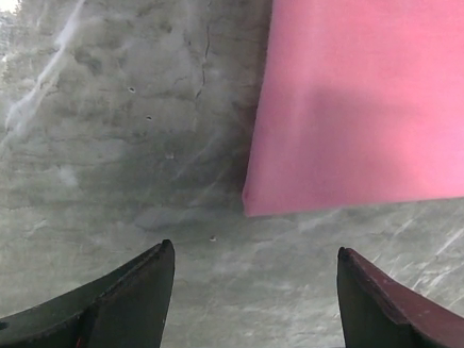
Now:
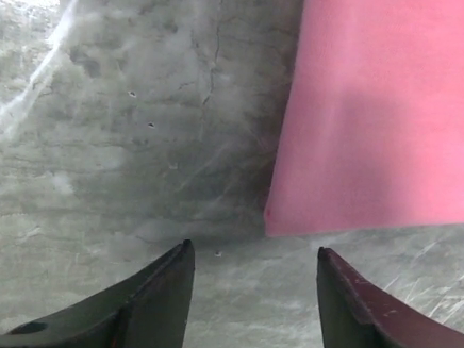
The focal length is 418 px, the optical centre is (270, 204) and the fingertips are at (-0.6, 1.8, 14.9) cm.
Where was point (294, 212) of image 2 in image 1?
[270, 192]
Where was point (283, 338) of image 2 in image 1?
[276, 320]
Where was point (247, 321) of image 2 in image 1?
[242, 304]
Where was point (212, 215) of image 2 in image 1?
[206, 201]
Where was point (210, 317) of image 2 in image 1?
[207, 302]
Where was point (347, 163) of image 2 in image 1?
[317, 145]
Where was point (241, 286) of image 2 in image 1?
[235, 270]
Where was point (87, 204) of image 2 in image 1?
[90, 196]
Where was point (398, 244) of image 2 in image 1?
[378, 222]
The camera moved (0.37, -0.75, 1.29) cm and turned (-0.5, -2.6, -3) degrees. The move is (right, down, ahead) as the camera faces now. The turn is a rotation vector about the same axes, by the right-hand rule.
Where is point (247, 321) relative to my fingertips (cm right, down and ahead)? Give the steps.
Same point in image 1: (242, 304)
Lens distortion: small
Corrected for the turn = (242, 304) rotated by (0.5, 2.6, 3) degrees = (256, 299)
Disparity in y = 299 - 321 = -22 px
Pixels from centre = 299 - 204 = 95 px
Depth = (focal length · move down - pixels from centre · move ahead) / disparity = (418 · (-0.75) - 95 · 1.29) / (-22) = (-313.5 - 122.55) / (-22) = -436.05 / (-22) = 19.8 cm
Right of the camera = (x - centre x) · depth / focal length = (247 - 270) · 19.8 / 418 = -1.1 cm
Down from the camera = (y - centre y) · depth / focal length = (321 - 204) · 19.8 / 418 = 5.5 cm
Offset = (right, down, depth) - fingertips = (-1.1, 5.5, 19.8) - (-0.6, 1.8, 14.9) = (-0.5, 3.7, 4.9) cm
Between the fingers? no
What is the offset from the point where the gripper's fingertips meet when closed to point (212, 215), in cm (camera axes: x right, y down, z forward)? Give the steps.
Same point in image 1: (206, 201)
Lens distortion: small
Corrected for the turn = (206, 201) rotated by (0.5, 2.6, 3) degrees = (226, 195)
Disparity in y = 195 - 215 = -20 px
Pixels from centre = 195 - 204 = -9 px
Depth = (focal length · move down - pixels from centre · move ahead) / disparity = (418 · (-0.75) - (-9) · 1.29) / (-20) = (-313.5 - (-11.61)) / (-20) = -301.89 / (-20) = 15.1 cm
Right of the camera = (x - centre x) · depth / focal length = (212 - 270) · 15.1 / 418 = -2.1 cm
Down from the camera = (y - centre y) · depth / focal length = (215 - 204) · 15.1 / 418 = 0.4 cm
Offset = (right, down, depth) - fingertips = (-2.1, 0.4, 15.1) - (-0.6, 1.8, 14.9) = (-1.5, -1.4, 0.2) cm
Between the fingers? maybe
